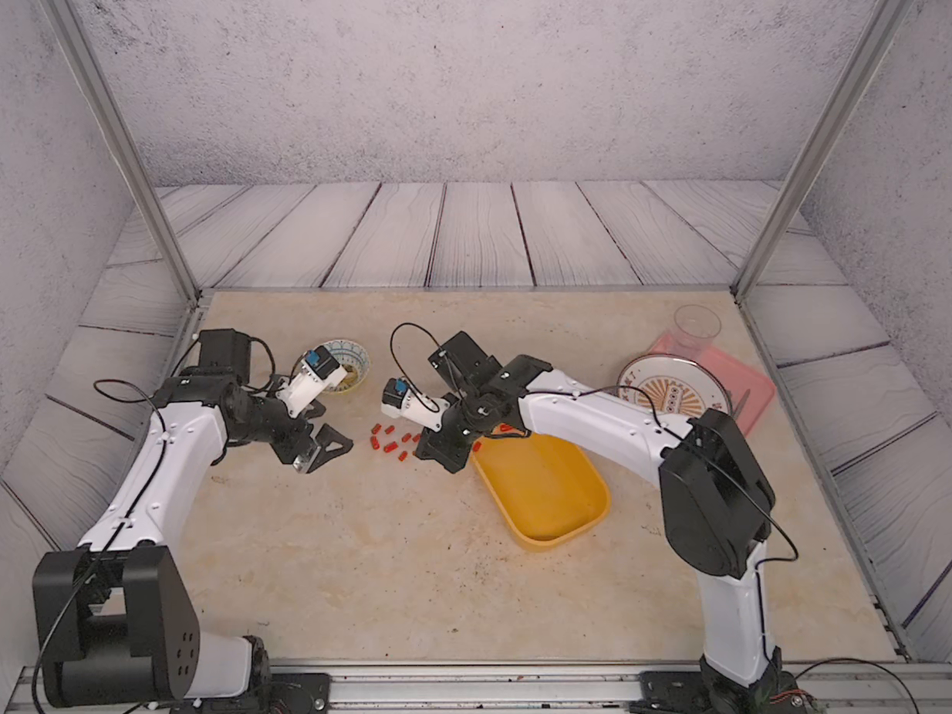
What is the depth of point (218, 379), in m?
0.619
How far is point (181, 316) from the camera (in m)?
1.261
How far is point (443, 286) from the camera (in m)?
1.273
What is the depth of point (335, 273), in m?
1.245
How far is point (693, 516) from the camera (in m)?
0.503
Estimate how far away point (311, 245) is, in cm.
119.5
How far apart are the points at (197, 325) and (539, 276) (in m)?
0.730
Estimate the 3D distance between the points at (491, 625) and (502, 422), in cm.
33.6
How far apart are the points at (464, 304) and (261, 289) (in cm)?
43.9
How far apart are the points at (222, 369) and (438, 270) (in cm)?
64.1
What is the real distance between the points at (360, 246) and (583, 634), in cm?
79.4
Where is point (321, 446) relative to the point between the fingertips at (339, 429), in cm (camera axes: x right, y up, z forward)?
-0.6, -0.5, -9.7
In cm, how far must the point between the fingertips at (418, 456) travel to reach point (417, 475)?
10.0
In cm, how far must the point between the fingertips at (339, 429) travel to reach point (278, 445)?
10.3
